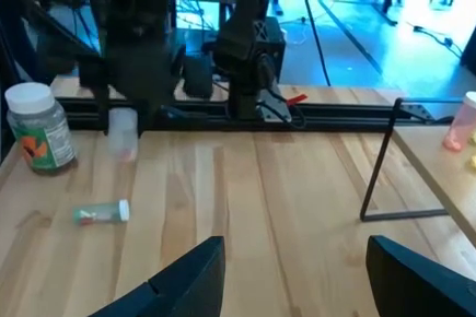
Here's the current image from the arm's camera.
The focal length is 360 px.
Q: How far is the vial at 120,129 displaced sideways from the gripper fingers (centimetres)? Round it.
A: Left 19 cm.
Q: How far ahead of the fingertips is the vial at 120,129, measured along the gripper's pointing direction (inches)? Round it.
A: Approx. 13 in.
